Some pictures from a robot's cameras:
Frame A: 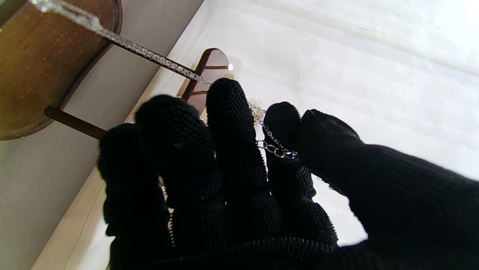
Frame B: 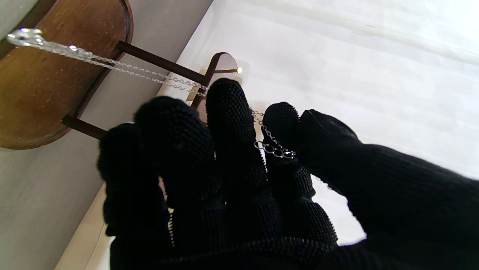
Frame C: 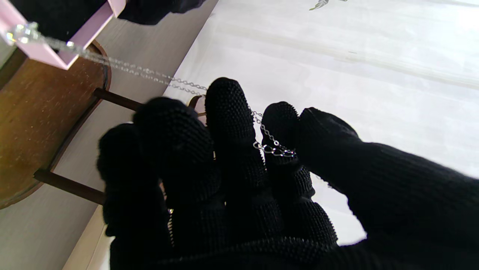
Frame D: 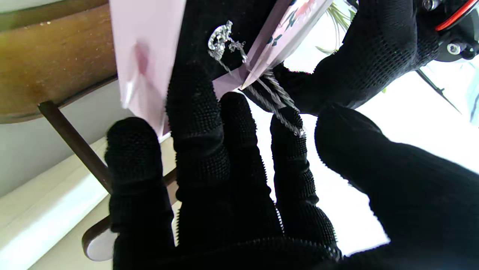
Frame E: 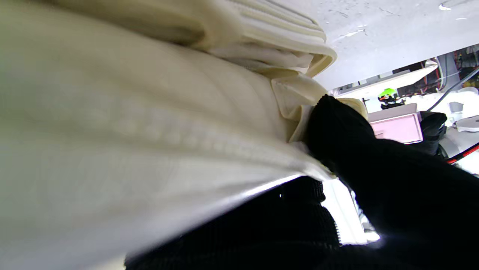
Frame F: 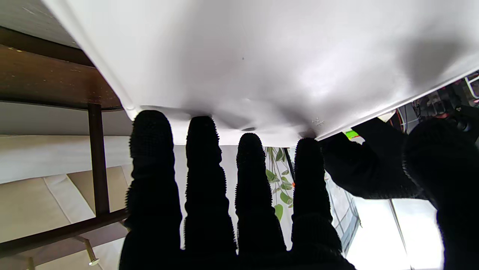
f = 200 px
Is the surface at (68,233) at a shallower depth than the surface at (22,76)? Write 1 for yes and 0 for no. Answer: 0
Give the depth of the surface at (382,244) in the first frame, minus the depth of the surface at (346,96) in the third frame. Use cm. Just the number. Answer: -48.1
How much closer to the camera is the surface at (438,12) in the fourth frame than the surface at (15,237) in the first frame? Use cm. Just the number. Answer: 17.8
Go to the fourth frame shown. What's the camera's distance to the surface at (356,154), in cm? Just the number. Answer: 6.7
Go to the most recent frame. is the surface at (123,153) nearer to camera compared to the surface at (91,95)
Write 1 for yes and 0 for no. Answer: 0
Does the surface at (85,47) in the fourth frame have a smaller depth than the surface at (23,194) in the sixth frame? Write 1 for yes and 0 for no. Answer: 1
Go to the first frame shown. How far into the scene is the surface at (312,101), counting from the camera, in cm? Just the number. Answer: 50.8
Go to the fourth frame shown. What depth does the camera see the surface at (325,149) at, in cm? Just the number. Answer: 7.6
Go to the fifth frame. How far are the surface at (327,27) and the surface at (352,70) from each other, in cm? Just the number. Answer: 42.1
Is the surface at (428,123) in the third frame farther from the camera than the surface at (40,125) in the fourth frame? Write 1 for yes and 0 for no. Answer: 1
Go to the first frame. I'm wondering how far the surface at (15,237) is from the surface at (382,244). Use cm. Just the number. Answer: 49.0
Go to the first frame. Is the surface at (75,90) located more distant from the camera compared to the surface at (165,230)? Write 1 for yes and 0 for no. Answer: 1
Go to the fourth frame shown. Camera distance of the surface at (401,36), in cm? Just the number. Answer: 11.6
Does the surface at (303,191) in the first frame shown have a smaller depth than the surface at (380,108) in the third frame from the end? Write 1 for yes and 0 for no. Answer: 1
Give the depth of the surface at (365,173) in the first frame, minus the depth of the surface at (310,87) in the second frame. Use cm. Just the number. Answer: -45.0
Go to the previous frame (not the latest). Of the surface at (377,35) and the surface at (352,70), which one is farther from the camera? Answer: surface at (352,70)
